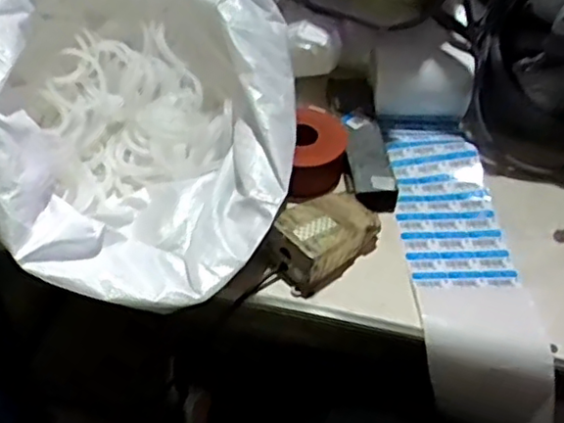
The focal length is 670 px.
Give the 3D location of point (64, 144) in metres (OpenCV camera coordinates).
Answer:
(-0.206, -0.064, 0.638)

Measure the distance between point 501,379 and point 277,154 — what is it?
0.289 metres

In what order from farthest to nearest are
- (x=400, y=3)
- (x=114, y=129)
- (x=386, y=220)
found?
(x=400, y=3), (x=114, y=129), (x=386, y=220)

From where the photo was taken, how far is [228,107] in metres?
0.680

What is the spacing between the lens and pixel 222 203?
2.080 ft

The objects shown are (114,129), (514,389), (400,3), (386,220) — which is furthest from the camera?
(400,3)

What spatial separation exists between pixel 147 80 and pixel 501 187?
0.402 m

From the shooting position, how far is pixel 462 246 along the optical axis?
670 mm

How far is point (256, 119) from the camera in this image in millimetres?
645

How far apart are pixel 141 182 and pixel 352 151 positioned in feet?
0.737

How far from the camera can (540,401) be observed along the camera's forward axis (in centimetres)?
60.2

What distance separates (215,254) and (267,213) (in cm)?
6.3

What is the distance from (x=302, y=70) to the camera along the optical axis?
0.788m

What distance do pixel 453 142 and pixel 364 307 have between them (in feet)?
0.828

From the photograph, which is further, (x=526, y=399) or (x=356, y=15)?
(x=356, y=15)

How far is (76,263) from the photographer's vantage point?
0.557 metres

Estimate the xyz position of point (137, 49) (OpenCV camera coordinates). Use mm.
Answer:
(-160, -180, 747)

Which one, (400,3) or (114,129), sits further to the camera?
(400,3)

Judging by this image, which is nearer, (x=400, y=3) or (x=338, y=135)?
(x=338, y=135)

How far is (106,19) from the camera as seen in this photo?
0.767 m

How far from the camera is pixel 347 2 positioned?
82.8 centimetres

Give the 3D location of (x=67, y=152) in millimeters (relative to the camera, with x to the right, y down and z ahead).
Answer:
(-203, -56, 638)

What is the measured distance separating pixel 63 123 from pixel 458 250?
1.347ft
